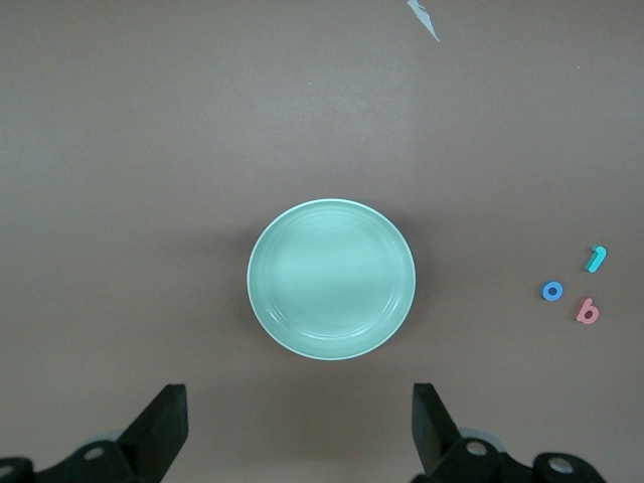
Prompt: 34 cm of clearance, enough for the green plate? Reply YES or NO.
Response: YES

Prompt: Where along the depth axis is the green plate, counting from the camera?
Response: around 47.8 cm

